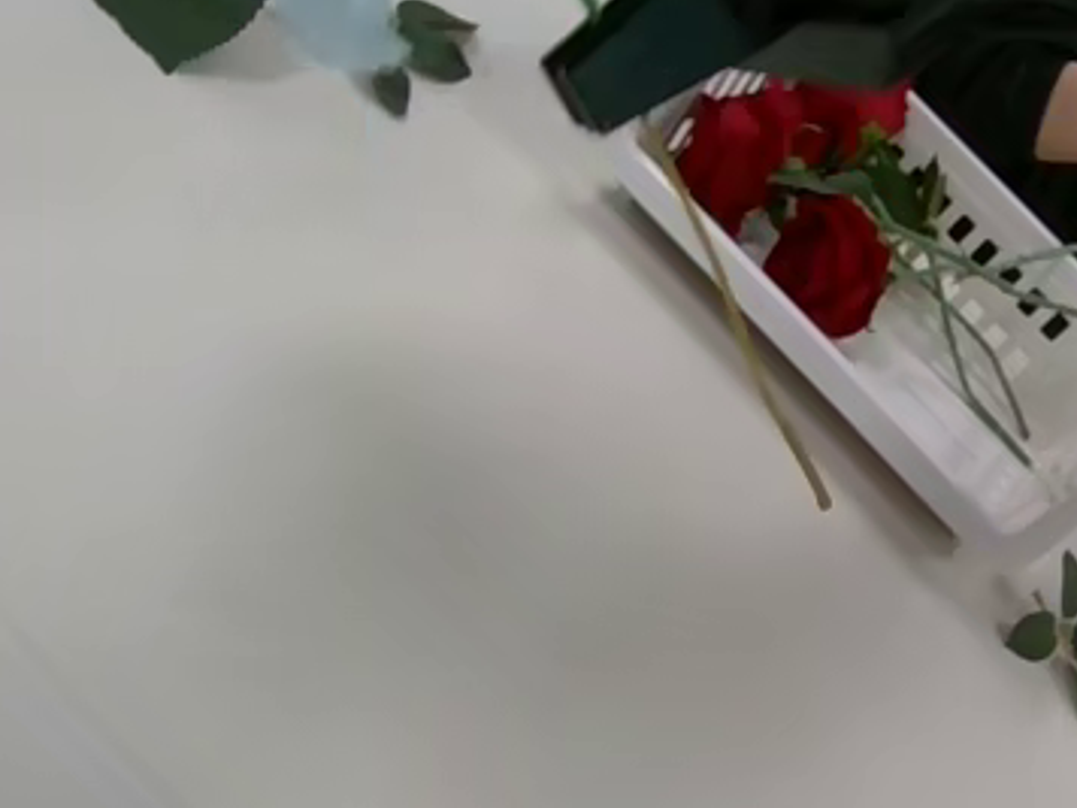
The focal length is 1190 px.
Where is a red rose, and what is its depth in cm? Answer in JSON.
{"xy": [833, 264], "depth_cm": 69.9}
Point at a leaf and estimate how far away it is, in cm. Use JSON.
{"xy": [173, 7], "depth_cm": 54.4}
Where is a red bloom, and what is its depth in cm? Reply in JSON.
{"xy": [830, 122], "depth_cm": 79.9}
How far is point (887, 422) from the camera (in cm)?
67.4
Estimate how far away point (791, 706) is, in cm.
52.4
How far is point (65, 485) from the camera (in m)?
0.372
